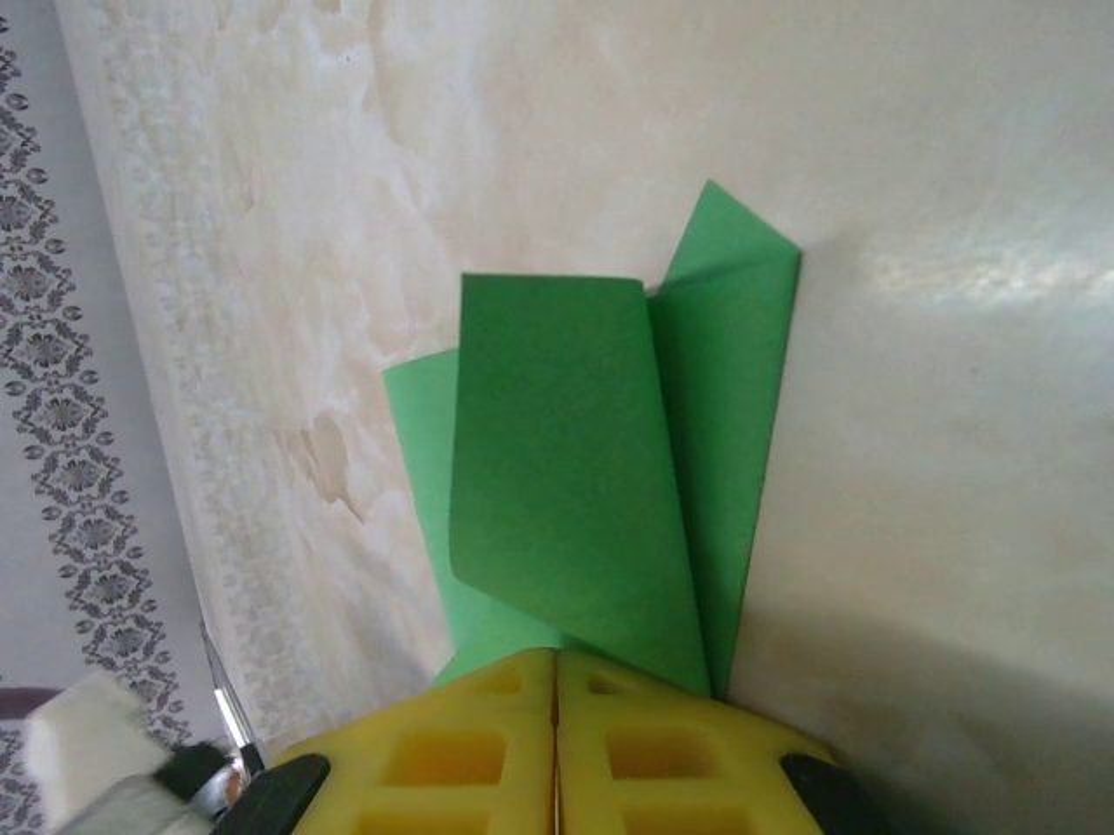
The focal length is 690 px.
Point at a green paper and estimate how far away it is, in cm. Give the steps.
Position in the image: (566, 529)
Edge pixels: (524, 280), (583, 643)
Apparent size = √((583 − 524)² + (643 − 280)²) = 368 px
Physical size ≈ 3.7 cm
Depth = focal length × physical size ÷ apparent size = 690 × 3.7 ÷ 368 = 6.9 cm
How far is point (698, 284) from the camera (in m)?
0.07
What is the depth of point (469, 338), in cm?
6.2
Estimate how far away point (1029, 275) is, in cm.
4.3
